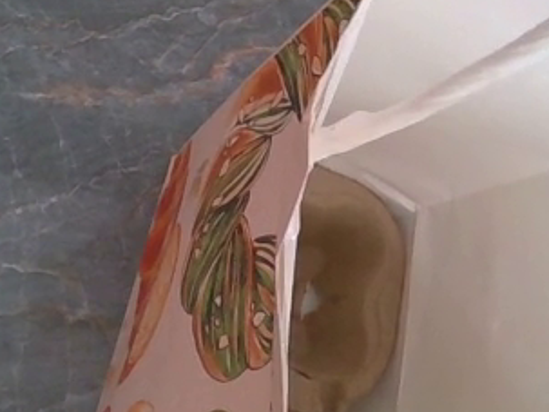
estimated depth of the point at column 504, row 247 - 29.1 centimeters
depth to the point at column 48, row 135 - 32.8 centimeters
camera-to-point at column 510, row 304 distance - 28.4 centimeters
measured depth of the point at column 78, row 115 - 33.5 centimeters
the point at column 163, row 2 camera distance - 36.3 centimeters
